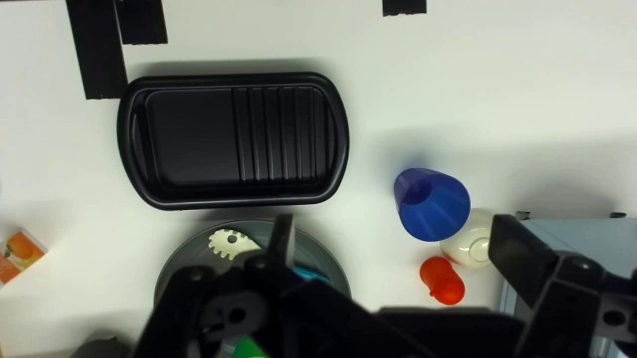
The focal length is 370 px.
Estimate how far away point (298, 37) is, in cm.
41.2
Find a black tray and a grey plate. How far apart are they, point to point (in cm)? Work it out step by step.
Black tray: at (233, 139), depth: about 43.6 cm
Grey plate: at (193, 254), depth: about 46.3 cm
Gap in the image plane: about 15.3 cm
Depth gap = 46.3 - 43.6 = 2.7 cm
Total distance = sqrt(gap in the image plane^2 + depth gap^2) = sqrt(15.3^2 + 2.7^2) = 15.5 cm
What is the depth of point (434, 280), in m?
0.466
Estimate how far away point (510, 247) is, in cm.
14.1
